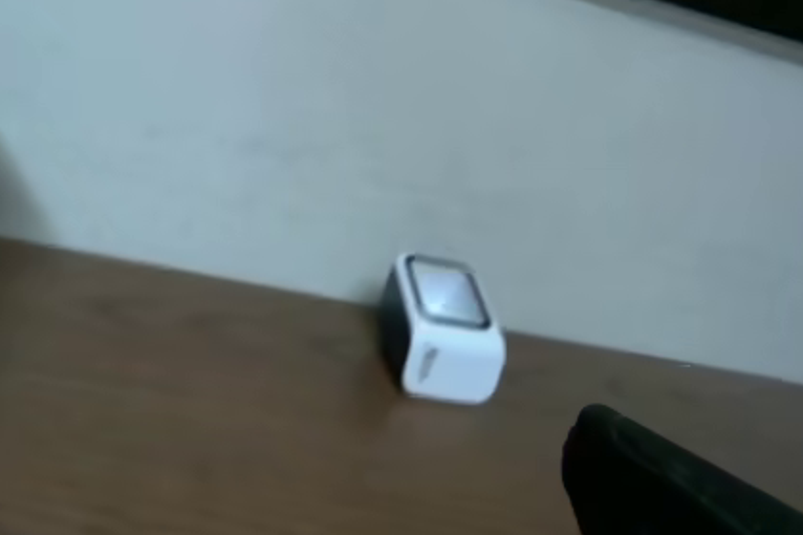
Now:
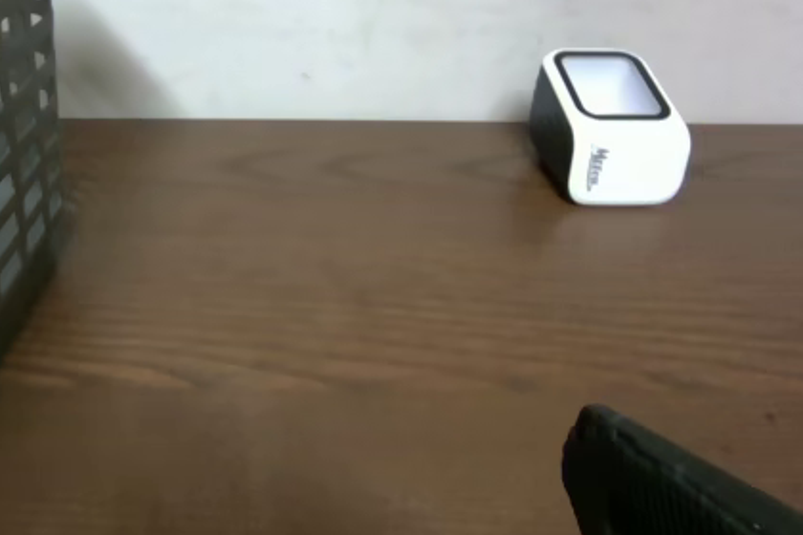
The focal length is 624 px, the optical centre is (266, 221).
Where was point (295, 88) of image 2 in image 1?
[174, 239]
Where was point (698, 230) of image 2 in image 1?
[504, 433]
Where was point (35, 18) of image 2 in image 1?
out of view
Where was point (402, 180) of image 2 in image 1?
[259, 347]
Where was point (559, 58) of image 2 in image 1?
[409, 260]
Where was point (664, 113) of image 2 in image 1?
[486, 324]
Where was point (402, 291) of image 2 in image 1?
[242, 463]
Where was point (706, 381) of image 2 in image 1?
out of view
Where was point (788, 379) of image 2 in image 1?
out of view
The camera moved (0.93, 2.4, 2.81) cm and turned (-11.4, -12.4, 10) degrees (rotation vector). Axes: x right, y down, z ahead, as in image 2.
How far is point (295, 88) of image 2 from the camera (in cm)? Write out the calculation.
In image 1: (174, 239)
Lens distortion: small
With the camera's turn undone = (174, 239) rotated by (11.4, 12.4, -10) degrees = (303, 118)
Disparity in y = 118 - 88 = 30 px
Pixels from centre = 118 - 221 = -103 px
Depth = (focal length * move down - pixels from centre * move ahead) / disparity = (624 * 2.4 - (-103) * 2.81) / 30 = (1497.6 - (-289.43)) / 30 = 1787.03 / 30 = 59.6 cm
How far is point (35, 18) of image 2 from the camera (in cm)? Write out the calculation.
In image 1: out of view, so can't triangulate
Estimated depth: about 34.0 cm
